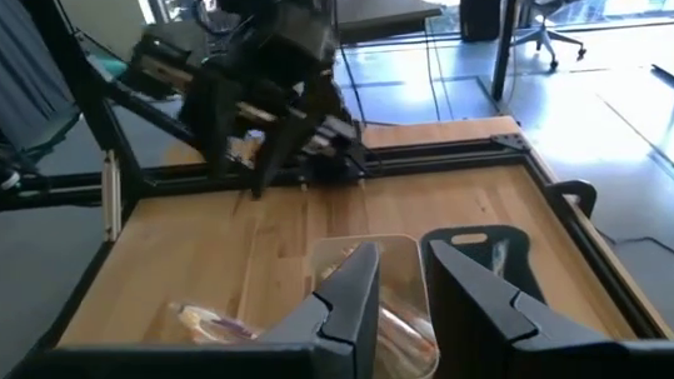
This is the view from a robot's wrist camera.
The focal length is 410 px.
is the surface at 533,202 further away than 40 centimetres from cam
yes
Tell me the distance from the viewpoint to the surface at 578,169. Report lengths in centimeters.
207.3
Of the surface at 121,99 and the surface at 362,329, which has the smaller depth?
surface at 362,329
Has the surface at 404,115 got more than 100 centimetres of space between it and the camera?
yes
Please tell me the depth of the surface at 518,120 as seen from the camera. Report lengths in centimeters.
252.4
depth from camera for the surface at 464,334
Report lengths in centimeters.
7.5
